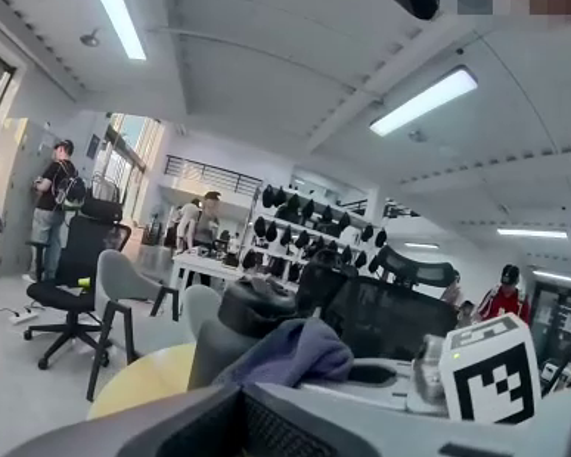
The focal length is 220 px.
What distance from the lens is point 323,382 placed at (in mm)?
167

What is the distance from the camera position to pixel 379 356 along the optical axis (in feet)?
2.93

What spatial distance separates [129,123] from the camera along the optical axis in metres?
4.59

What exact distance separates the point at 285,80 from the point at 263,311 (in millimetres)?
2898

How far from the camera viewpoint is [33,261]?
5.451ft

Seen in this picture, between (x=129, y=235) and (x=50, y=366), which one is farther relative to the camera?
(x=129, y=235)

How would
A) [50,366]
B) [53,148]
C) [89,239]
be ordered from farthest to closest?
1. [53,148]
2. [89,239]
3. [50,366]

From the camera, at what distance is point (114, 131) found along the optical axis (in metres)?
4.24

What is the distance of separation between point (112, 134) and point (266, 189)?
170.79 inches

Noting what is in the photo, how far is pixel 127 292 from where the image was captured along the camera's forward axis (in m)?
1.01

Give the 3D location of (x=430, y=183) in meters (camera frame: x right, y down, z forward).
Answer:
(2.469, -0.830, 3.676)

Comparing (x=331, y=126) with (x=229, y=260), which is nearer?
(x=229, y=260)

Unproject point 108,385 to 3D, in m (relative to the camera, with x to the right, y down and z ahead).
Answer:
(-0.274, 0.241, 0.222)

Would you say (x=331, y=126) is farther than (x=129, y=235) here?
Yes

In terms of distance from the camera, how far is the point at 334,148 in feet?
12.18

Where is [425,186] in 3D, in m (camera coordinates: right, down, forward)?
(2.443, -0.792, 3.773)

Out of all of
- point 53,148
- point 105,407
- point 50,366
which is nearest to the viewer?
point 105,407

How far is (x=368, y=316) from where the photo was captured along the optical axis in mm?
994

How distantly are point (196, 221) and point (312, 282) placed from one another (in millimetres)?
1525

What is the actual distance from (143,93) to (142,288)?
3346mm

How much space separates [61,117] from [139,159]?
2449 millimetres

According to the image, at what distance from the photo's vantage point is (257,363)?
0.17m

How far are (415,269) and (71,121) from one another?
4934 millimetres
